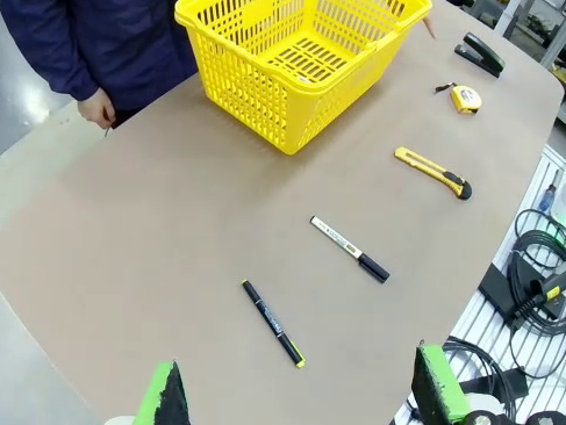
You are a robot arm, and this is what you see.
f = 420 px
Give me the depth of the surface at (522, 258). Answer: It's roughly 77.2 cm from the lens.
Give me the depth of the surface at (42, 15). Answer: It's roughly 57.4 cm from the lens.
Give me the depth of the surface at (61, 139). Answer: It's roughly 168.5 cm from the lens.
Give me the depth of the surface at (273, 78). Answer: It's roughly 48.8 cm from the lens.
